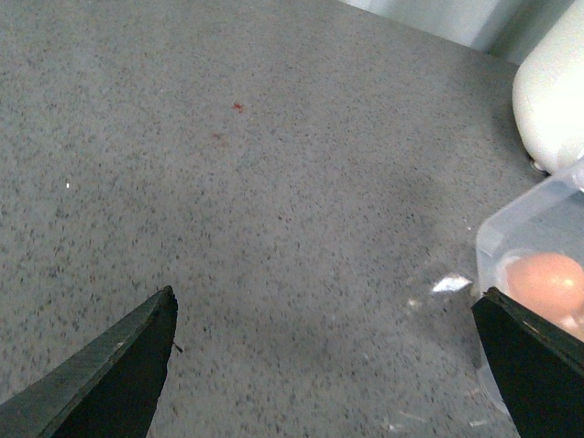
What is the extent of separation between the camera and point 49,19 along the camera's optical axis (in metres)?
0.357

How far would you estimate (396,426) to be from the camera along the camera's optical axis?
196mm

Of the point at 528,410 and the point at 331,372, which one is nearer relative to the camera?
the point at 528,410

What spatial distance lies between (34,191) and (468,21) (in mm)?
547

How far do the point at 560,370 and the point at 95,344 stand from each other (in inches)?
3.73

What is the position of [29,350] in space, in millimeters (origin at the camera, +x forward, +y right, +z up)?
(183, -133, -67)

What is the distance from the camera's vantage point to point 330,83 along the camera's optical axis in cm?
39.1

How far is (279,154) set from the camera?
308 millimetres

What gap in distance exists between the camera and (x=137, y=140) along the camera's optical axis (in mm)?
285

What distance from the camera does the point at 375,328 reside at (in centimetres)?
22.8

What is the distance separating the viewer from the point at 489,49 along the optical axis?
1.697 feet

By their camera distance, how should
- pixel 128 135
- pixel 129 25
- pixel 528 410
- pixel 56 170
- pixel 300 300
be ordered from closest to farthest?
pixel 528 410
pixel 300 300
pixel 56 170
pixel 128 135
pixel 129 25

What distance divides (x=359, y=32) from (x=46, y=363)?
19.18 inches

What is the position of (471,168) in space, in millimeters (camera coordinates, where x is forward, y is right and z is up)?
(349, 172, 49)

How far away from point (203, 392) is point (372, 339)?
0.339 ft

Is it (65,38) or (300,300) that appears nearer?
(300,300)

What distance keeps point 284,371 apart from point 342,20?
0.462m

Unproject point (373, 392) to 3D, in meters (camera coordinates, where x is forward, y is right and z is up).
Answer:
(0.205, 0.046, -0.098)

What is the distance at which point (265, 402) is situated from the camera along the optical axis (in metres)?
0.190

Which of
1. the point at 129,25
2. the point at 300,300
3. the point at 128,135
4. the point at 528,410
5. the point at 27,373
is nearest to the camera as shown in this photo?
the point at 528,410

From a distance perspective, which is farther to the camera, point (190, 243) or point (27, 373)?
point (190, 243)

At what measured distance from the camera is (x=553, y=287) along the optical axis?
20.3 cm
